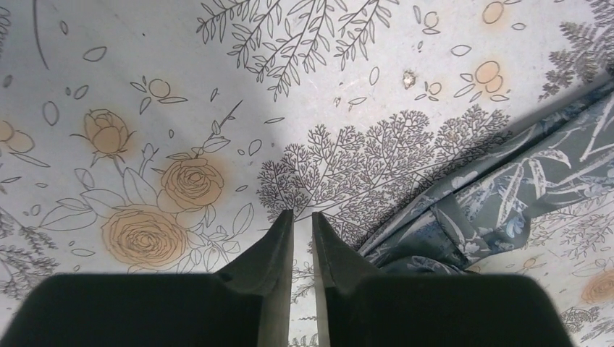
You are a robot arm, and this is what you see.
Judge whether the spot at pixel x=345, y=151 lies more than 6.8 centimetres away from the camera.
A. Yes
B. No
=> A
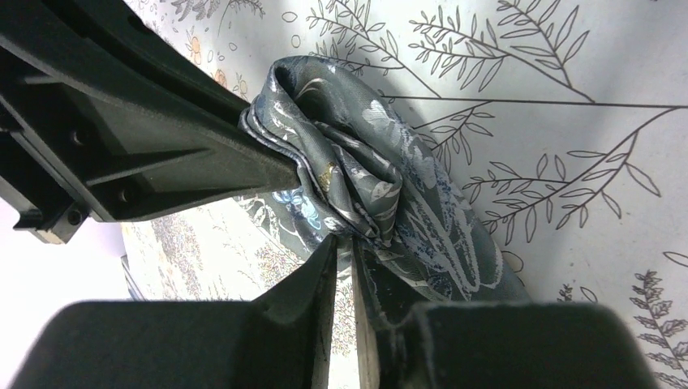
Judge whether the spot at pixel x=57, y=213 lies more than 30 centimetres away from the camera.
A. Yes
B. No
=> B
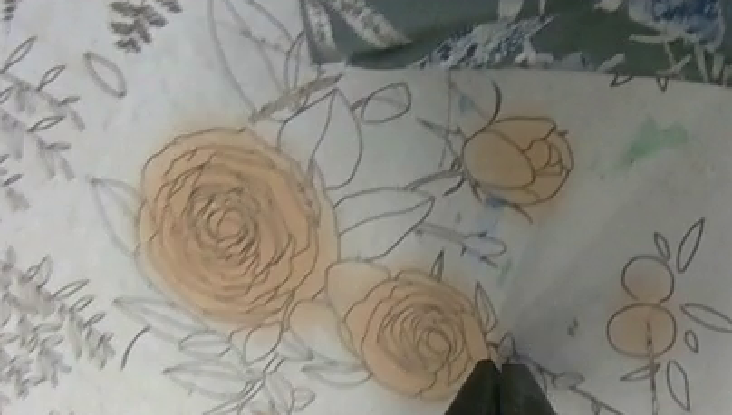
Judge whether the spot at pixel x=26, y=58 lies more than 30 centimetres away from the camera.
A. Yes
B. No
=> B
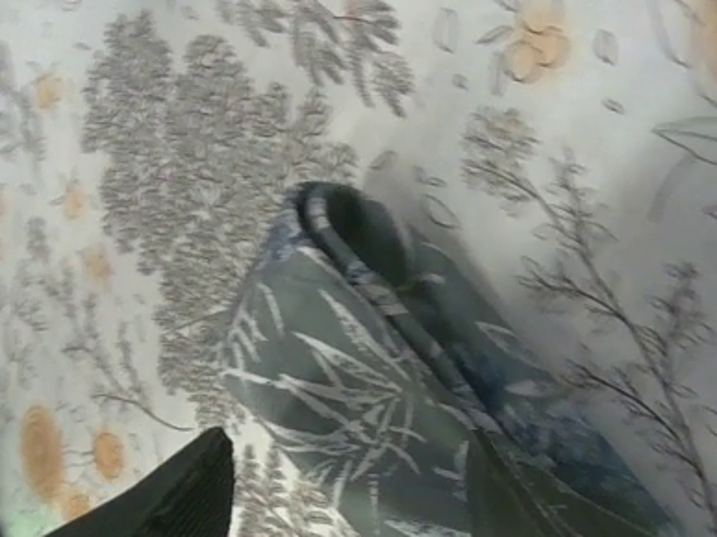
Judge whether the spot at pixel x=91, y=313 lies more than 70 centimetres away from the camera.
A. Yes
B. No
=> B
